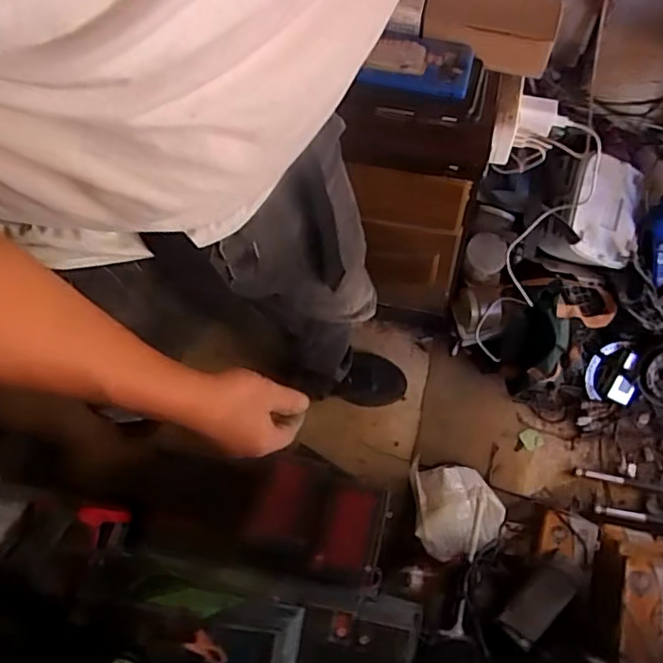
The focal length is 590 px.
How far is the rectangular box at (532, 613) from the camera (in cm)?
101.5
